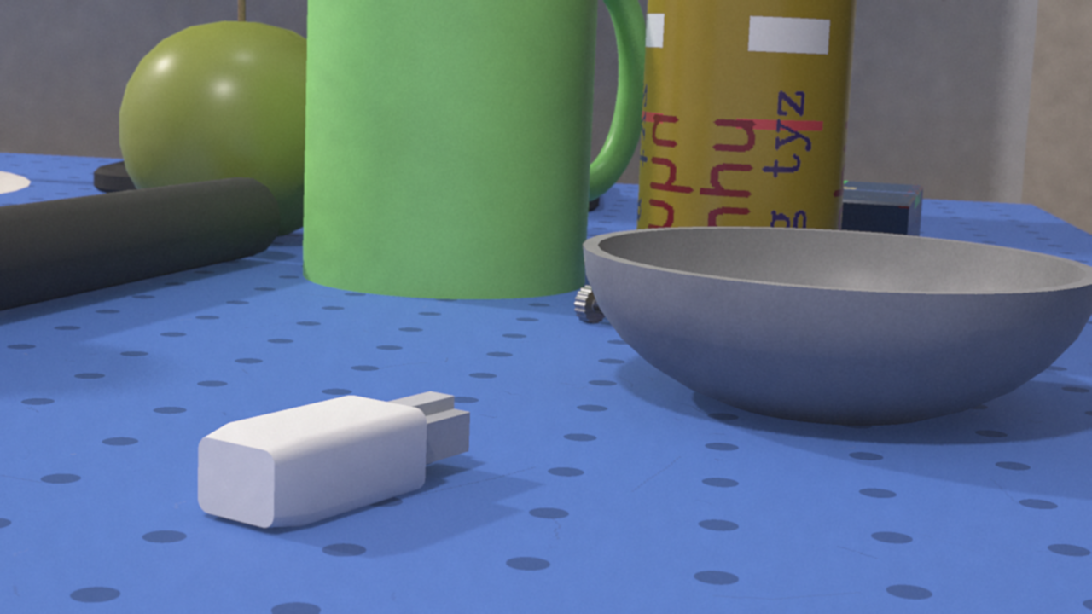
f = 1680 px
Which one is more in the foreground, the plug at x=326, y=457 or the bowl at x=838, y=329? plug
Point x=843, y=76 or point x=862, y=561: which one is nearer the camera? point x=862, y=561
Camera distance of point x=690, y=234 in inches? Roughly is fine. 15
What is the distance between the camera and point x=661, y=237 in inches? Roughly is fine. 15
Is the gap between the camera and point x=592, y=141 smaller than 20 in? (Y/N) N
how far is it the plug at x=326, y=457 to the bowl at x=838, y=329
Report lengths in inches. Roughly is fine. 4
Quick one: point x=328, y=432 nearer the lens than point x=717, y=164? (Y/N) Y
